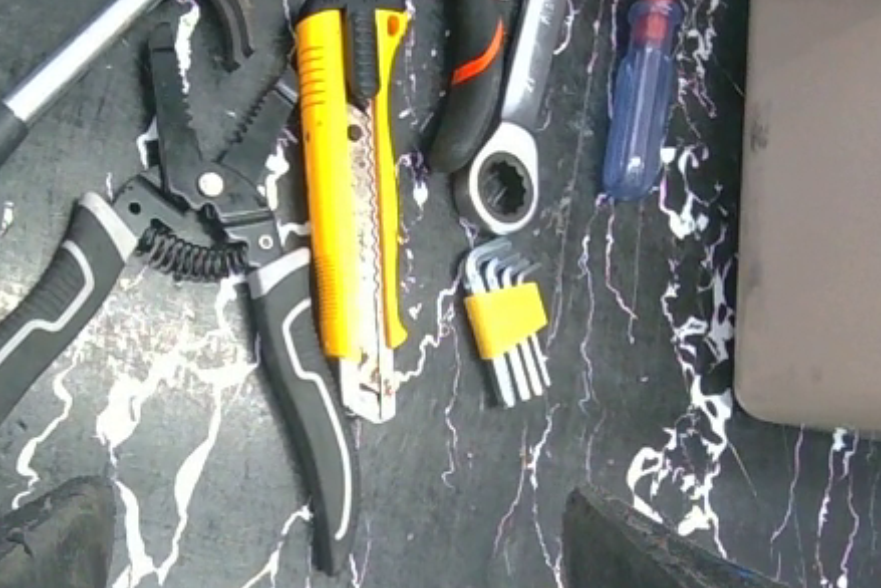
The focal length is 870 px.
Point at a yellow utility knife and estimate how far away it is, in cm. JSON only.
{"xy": [354, 17], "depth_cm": 27.5}
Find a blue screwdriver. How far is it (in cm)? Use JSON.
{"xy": [655, 13], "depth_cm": 34.8}
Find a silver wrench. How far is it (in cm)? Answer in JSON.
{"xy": [502, 177], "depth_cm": 32.3}
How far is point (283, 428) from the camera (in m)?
0.280
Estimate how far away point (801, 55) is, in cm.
35.5
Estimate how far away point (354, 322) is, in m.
0.276
